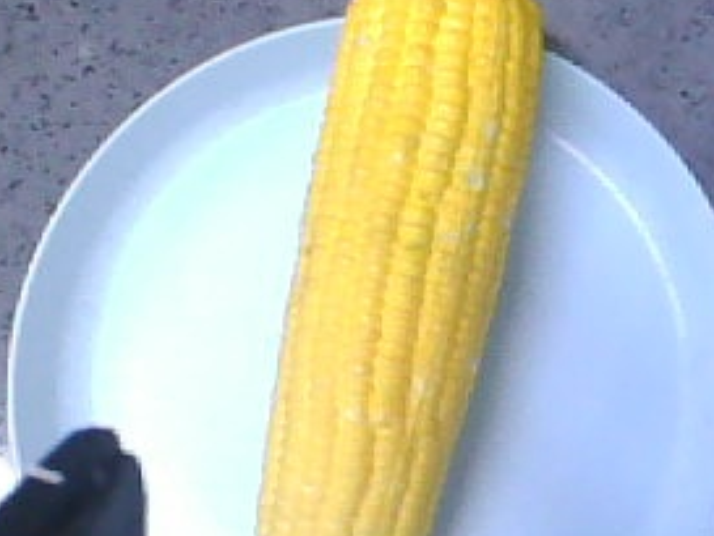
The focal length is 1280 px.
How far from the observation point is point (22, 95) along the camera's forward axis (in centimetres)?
36.2

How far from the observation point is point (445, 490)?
0.328 metres

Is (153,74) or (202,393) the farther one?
(153,74)

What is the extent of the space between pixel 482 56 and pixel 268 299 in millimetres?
91

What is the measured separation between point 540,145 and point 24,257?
0.142 metres

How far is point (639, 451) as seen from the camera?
325mm

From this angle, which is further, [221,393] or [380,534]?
[221,393]

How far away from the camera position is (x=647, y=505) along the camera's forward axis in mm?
320

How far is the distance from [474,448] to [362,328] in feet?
0.191

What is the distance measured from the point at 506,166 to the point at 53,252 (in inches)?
4.64

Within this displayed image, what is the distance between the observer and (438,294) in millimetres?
292

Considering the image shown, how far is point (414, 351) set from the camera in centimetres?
29.2

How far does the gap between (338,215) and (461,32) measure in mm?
51

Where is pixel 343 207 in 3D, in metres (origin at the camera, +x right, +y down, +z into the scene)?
(-0.003, -0.014, 0.295)

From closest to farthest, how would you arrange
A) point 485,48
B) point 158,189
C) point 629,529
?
point 485,48 < point 629,529 < point 158,189

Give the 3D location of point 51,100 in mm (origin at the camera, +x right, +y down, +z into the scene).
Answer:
(-85, -47, 361)

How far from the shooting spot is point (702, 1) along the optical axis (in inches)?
14.09

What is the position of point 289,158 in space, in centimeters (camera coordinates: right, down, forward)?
(-1.8, -3.0, 34.8)

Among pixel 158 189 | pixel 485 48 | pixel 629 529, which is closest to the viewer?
pixel 485 48

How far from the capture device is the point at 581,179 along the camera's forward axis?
1.113 feet

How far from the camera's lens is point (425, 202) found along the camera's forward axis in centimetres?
29.1
